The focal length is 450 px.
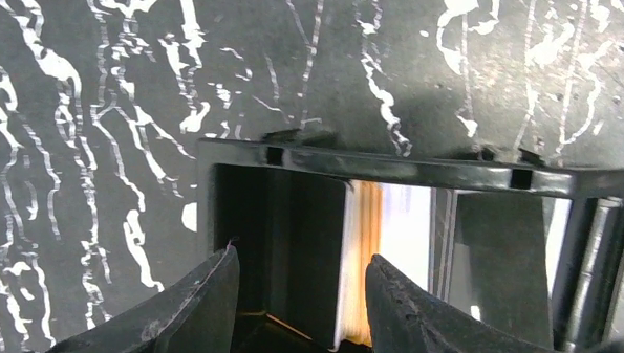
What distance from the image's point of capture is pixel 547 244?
0.668 ft

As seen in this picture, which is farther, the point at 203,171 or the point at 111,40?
the point at 111,40

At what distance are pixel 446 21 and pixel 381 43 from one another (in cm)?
3.3

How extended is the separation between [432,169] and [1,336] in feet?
1.20

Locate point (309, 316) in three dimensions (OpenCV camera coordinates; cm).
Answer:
(-0.1, 7.6, 24.0)

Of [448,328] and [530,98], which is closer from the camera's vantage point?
[448,328]

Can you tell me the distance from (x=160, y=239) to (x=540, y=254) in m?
0.22

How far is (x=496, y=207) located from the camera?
0.20m

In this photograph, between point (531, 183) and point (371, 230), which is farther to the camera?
point (371, 230)

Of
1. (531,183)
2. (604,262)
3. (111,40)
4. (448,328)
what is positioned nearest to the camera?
(448,328)

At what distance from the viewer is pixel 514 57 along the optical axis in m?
0.22

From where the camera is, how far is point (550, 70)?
21.7cm

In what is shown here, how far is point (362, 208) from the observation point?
0.22 metres

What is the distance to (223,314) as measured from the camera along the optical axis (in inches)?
4.85

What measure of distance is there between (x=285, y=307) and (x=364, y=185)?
86 mm

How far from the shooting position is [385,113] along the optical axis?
0.24 m

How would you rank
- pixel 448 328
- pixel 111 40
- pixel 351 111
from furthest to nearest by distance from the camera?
pixel 111 40 → pixel 351 111 → pixel 448 328

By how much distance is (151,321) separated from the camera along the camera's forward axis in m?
0.08

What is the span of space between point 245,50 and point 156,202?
0.11m

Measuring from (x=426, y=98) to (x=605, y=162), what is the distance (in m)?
0.09

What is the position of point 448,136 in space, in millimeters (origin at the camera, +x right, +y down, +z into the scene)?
(69, -20, 233)

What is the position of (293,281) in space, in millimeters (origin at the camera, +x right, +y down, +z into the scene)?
(-10, 57, 245)

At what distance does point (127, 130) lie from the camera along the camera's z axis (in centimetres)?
28.4
